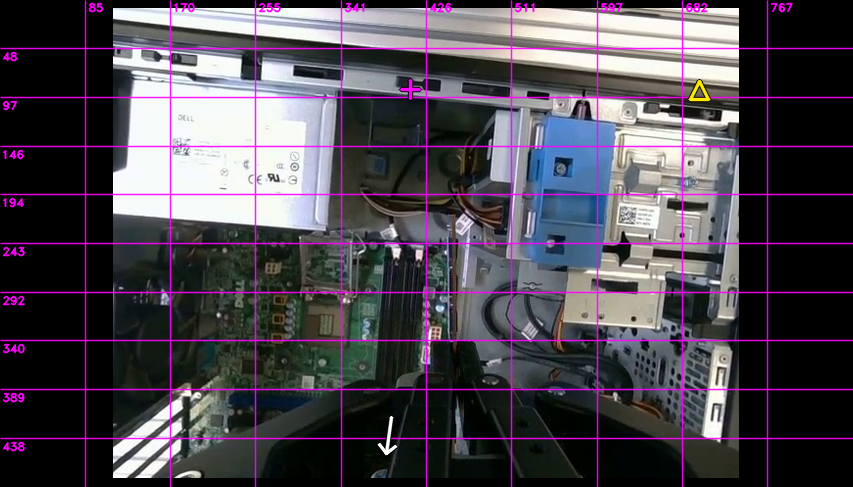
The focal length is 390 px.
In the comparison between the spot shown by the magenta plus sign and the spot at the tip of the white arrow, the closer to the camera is the spot at the tip of the white arrow.
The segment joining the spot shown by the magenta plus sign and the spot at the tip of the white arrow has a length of 179 millimetres.
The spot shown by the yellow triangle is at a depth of 213 millimetres.
